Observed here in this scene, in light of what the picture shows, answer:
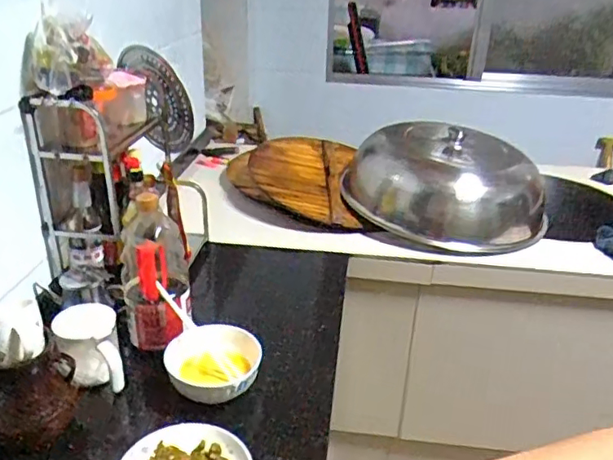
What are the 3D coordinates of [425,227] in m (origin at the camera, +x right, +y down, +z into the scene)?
(0.304, -0.005, 1.461)

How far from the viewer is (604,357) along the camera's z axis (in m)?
1.480

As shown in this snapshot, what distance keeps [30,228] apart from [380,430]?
1.125 m

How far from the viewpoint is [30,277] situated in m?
1.080

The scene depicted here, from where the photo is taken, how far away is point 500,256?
1333 mm

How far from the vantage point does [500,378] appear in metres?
1.579

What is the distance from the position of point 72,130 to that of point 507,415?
1374 mm

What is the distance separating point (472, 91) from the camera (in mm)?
2584

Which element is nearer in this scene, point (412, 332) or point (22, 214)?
point (22, 214)

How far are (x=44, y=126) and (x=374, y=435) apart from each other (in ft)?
4.059

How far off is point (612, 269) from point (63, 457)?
119.8cm

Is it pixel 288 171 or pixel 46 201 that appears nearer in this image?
pixel 46 201

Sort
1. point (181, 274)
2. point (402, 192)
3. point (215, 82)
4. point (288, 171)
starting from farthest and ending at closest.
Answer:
1. point (215, 82)
2. point (288, 171)
3. point (402, 192)
4. point (181, 274)

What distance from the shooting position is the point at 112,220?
44.03 inches

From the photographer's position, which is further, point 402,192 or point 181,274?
point 402,192

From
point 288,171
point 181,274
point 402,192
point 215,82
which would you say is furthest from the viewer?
point 215,82

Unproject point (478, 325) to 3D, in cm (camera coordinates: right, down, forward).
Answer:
(44.4, 24.8, 147.8)

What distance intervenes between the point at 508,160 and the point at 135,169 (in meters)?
0.932

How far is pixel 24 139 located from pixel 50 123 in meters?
0.052

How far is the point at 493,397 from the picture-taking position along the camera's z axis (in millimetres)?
1617

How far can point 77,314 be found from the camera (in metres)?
0.981

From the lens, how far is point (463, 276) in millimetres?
1362

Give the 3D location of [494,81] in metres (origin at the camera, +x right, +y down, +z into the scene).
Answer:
(0.791, -0.626, 2.403)
